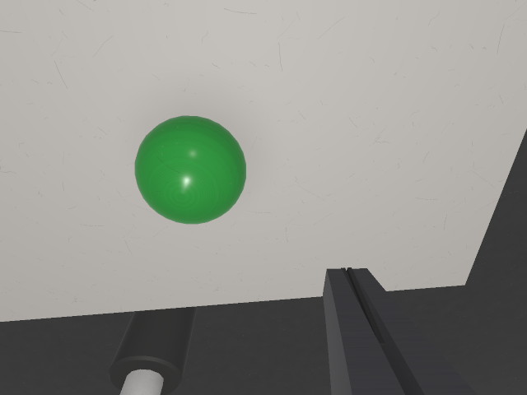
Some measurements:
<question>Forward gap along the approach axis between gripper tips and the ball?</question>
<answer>Along where the gripper points, the separation between its tips and the ball is 2.4 inches.</answer>
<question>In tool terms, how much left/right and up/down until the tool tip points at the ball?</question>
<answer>To line the gripper up with the ball, it should move 2.9 inches left and 1.0 inches up.</answer>
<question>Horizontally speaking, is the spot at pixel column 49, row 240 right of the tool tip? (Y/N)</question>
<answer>N</answer>
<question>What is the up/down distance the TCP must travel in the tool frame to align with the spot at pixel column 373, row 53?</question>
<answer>In the gripper frame, the vertical correction needed to align with the spot at pixel column 373, row 53 is 3.3 inches up.</answer>
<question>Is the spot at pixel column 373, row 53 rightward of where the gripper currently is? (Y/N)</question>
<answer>Y</answer>
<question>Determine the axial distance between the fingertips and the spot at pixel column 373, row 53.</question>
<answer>The approach-axis offset between the TCP and the spot at pixel column 373, row 53 is 5.2 inches.</answer>
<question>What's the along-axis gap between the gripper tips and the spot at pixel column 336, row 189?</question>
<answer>The forward distance from the fingertips along the approach axis to the spot at pixel column 336, row 189 is 5.2 inches.</answer>
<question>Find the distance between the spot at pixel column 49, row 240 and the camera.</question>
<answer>Relative to the camera, the spot at pixel column 49, row 240 sits at a depth of 10.3 inches.</answer>
